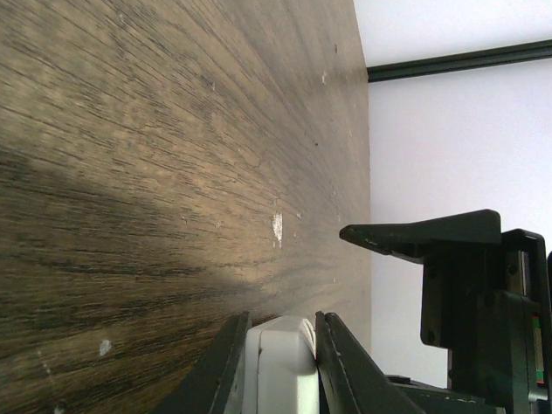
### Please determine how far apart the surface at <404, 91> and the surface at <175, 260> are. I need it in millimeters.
874

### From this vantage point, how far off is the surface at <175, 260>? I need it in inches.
4.0

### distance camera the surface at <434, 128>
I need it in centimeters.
80.5

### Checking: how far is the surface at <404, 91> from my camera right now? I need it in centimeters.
84.4

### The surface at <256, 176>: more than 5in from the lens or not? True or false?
true

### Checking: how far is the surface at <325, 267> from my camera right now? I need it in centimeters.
30.5

